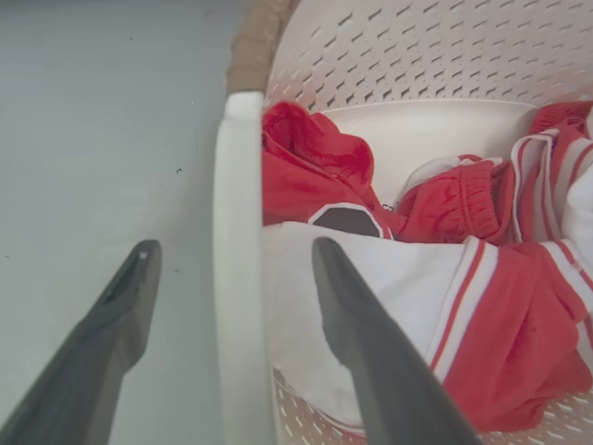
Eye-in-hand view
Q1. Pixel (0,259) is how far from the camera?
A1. Looks like 231 mm.

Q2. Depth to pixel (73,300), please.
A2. Roughly 239 mm from the viewpoint.

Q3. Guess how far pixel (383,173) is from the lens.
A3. Maybe 281 mm.

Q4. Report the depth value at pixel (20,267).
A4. Looks like 233 mm.

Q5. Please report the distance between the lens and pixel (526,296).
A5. It's 222 mm away.

